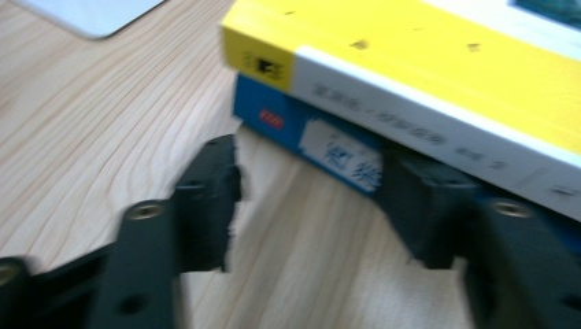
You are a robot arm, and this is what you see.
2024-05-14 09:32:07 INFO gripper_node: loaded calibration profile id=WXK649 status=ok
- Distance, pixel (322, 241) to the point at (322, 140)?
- 3.9cm
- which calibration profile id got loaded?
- WXK649
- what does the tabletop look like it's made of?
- It looks like wood or a wood-grain laminate.
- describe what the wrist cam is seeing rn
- Two flat box-like items are stacked on a light wood-grain surface, a yellow and white one on top of a blue one. Dark gripper fingers come in from the bottom of the frame, with the right one in front of the blue item. There's also part of a pale grey or white object with a rounded corner at the top left.
